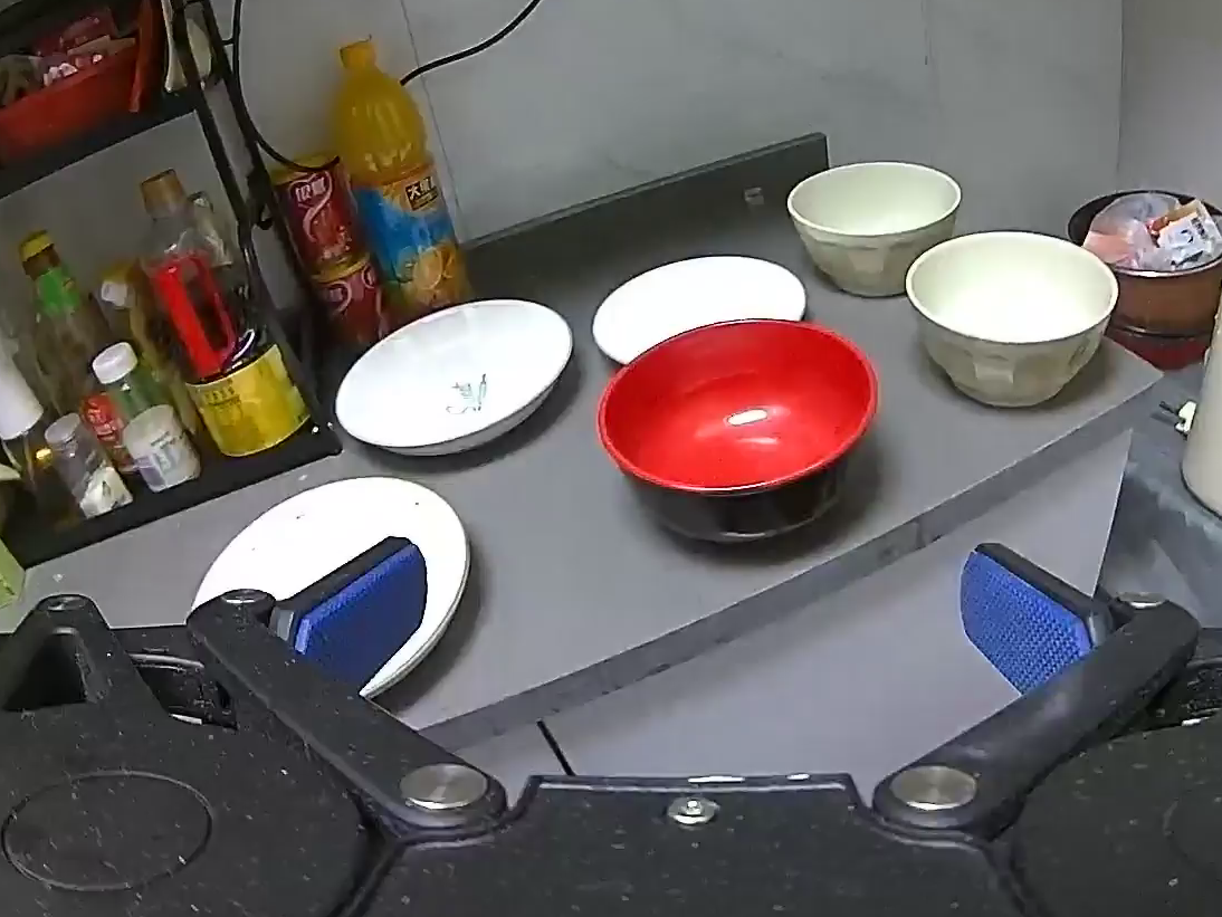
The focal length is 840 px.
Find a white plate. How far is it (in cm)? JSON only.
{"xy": [455, 378], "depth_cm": 68.3}
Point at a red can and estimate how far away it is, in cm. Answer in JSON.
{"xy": [318, 196], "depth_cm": 67.7}
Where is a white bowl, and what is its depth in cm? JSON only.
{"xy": [1013, 312], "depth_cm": 60.0}
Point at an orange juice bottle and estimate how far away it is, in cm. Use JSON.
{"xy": [380, 135], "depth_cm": 65.4}
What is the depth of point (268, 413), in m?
0.594
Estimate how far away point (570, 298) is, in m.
0.781
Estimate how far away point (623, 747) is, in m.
0.489
